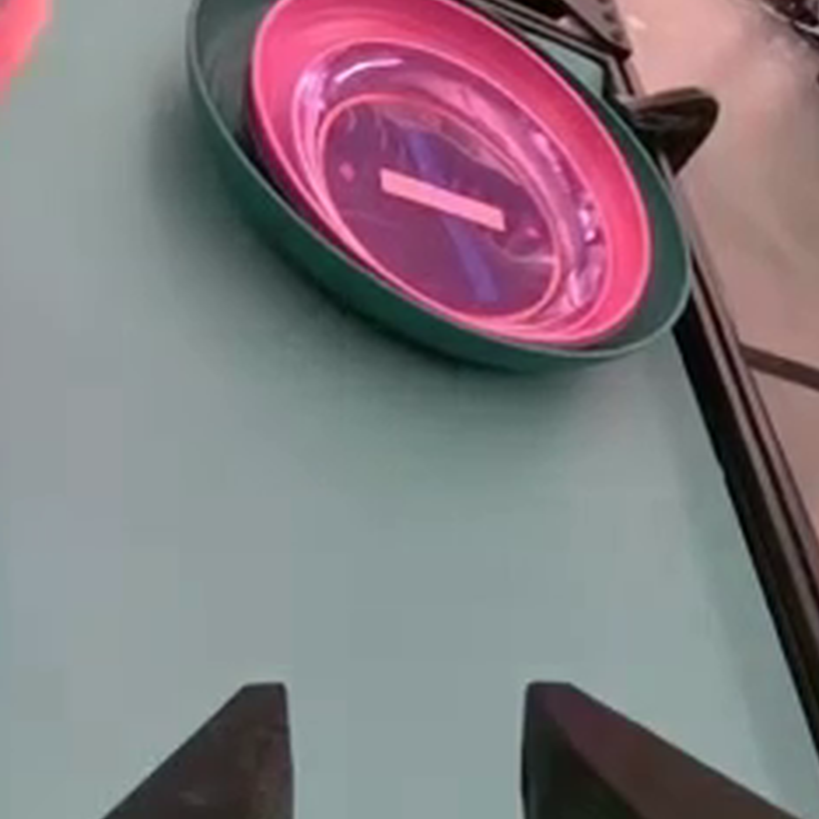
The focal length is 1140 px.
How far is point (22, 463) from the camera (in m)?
0.358
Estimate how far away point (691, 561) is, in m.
0.474
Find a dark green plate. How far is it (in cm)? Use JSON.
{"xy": [348, 274], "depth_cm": 43.5}
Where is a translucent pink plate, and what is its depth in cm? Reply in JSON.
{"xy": [435, 145], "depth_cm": 50.0}
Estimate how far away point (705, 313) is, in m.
0.561
